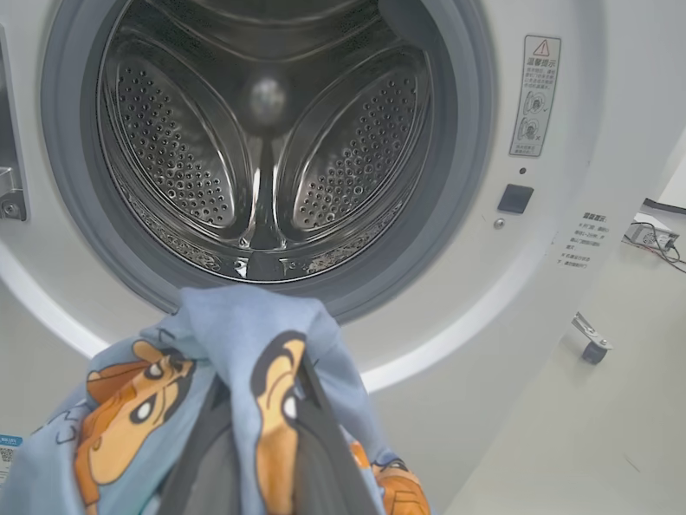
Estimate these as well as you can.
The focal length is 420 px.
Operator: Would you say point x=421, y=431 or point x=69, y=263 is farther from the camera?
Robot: My answer is point x=421, y=431.
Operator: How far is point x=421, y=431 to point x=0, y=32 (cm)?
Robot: About 47.5 cm apart.
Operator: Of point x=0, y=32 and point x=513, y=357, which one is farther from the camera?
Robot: Point x=513, y=357.
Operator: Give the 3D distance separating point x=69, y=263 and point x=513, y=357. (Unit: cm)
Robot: Straight line: 39.9 cm.
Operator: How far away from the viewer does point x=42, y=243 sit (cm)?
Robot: Approximately 30.1 cm.
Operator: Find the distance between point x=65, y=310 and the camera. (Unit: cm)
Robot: Close to 33.8 cm.
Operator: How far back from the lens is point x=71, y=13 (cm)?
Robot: The camera is 23.3 cm from point x=71, y=13.
